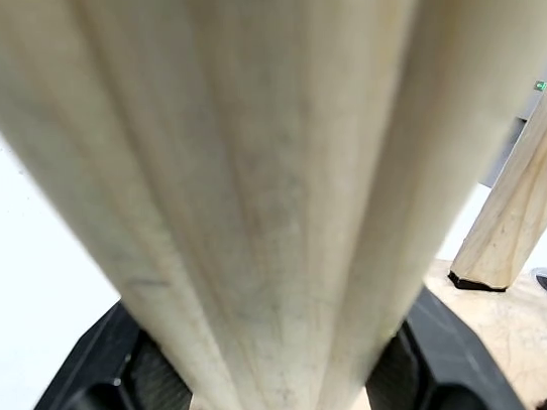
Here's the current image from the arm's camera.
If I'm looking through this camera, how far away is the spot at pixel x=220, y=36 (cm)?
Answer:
3.4 cm
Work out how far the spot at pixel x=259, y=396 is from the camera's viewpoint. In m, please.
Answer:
0.066 m
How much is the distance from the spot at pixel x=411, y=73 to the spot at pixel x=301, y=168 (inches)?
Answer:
0.6 in
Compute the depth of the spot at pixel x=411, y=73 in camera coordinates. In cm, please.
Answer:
3.5 cm
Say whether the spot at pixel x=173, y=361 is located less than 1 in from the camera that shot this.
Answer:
no
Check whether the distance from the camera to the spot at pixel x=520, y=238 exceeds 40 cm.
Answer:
no
